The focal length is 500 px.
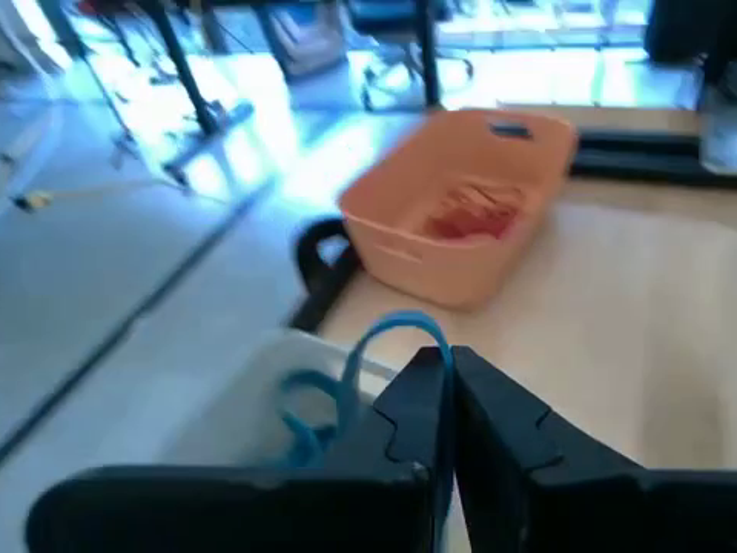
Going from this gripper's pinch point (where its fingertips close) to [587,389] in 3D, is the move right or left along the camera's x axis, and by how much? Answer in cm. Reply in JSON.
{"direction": "right", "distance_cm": 12.7}

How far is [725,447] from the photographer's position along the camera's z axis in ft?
0.89

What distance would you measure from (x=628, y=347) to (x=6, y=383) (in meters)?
1.96

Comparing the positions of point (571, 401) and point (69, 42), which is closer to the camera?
point (571, 401)

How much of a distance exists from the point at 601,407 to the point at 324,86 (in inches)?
125.83

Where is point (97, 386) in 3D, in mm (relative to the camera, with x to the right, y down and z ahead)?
(-851, 347, 1614)

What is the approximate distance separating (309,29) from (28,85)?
233.3 centimetres

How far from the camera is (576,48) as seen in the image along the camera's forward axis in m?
2.75

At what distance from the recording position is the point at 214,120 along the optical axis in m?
2.93

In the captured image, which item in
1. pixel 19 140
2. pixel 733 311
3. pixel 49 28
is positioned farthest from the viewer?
pixel 49 28

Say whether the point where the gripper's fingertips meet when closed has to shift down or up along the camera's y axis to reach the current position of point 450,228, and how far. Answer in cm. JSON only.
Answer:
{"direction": "up", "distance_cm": 6.6}

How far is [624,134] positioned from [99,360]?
172.0 centimetres

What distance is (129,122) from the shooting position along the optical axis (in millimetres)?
3299

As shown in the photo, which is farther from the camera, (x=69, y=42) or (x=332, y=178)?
(x=69, y=42)

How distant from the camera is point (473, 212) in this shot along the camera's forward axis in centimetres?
48.1

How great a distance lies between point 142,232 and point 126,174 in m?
0.65

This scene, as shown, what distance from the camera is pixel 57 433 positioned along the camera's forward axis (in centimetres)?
149.9

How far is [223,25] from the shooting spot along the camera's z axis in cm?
347.4

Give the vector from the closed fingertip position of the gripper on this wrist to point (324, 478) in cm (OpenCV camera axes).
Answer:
(-2.1, -0.6, -7.4)

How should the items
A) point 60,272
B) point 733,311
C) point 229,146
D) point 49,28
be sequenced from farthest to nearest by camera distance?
point 49,28
point 229,146
point 60,272
point 733,311

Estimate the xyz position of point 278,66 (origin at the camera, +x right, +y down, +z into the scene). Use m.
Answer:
(-0.589, -1.388, 3.348)

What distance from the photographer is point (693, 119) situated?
0.51 meters

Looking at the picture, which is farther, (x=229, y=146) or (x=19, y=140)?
(x=19, y=140)

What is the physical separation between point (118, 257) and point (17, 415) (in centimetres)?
76.2

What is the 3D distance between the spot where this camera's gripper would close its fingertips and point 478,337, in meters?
0.27

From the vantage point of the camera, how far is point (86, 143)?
315.4 centimetres

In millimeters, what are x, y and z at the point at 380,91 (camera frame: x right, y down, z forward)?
(74, -1114, 3009)
